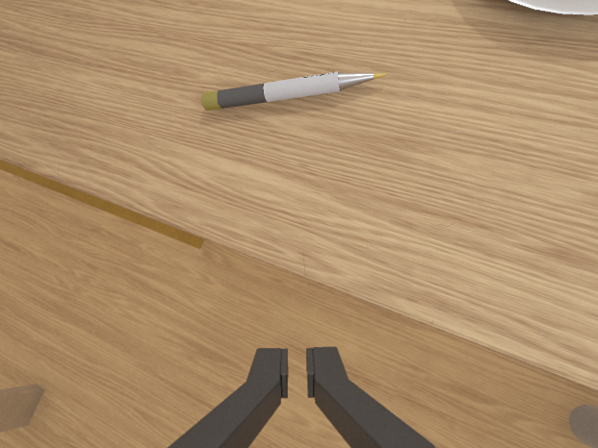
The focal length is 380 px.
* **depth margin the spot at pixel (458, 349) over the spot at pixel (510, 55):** 28.3 inches.
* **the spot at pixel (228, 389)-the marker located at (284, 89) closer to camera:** The marker located at (284, 89).
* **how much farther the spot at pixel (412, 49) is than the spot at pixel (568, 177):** 2.0 inches.
